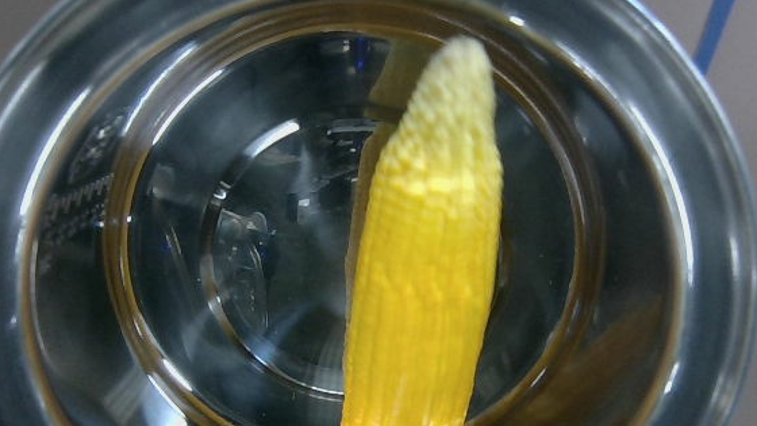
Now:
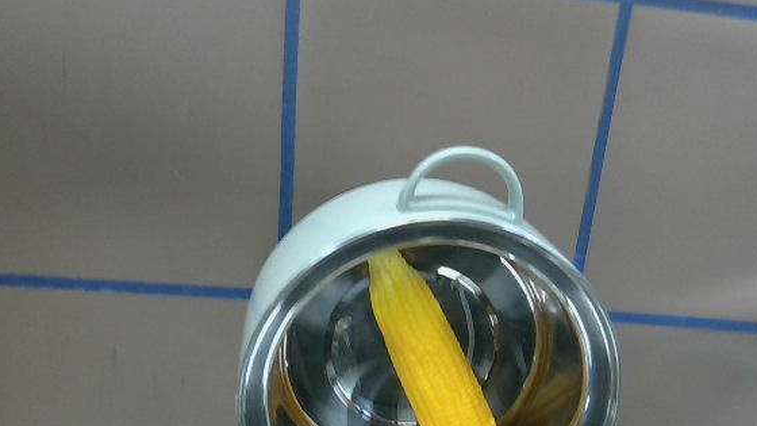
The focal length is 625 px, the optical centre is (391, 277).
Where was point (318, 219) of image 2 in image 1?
out of view
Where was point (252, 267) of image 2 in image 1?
hidden
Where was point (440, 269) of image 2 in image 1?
hidden
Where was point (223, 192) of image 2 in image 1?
out of view
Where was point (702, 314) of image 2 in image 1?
out of view
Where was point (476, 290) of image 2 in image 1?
hidden
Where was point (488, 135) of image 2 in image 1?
out of view
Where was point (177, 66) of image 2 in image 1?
out of view
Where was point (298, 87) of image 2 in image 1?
out of view
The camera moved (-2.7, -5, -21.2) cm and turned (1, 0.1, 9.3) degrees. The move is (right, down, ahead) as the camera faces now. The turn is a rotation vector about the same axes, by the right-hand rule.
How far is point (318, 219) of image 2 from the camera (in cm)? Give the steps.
Same point in image 1: out of view, so can't triangulate
Estimated depth ≈ 40.4 cm
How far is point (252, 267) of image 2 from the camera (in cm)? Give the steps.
Same point in image 1: hidden, so can't triangulate
Estimated depth ≈ 47.8 cm
